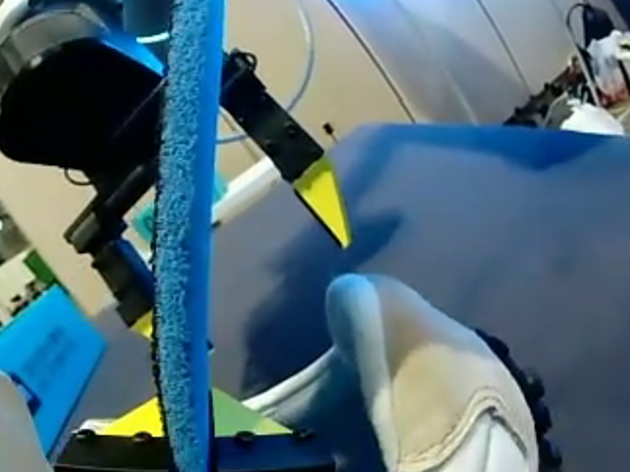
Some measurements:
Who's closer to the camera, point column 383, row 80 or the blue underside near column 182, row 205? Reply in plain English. It looks like the blue underside near column 182, row 205 is nearer.
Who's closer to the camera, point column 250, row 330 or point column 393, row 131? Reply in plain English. It looks like point column 250, row 330 is nearer.
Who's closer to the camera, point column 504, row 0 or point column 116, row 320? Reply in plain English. It looks like point column 116, row 320 is nearer.
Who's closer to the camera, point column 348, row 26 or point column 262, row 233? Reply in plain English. It looks like point column 262, row 233 is nearer.
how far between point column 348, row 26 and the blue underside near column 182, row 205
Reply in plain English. About 2077 millimeters.
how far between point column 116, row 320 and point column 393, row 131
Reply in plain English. I'd say 641 millimeters.
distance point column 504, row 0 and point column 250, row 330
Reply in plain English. 2458 millimeters or so.
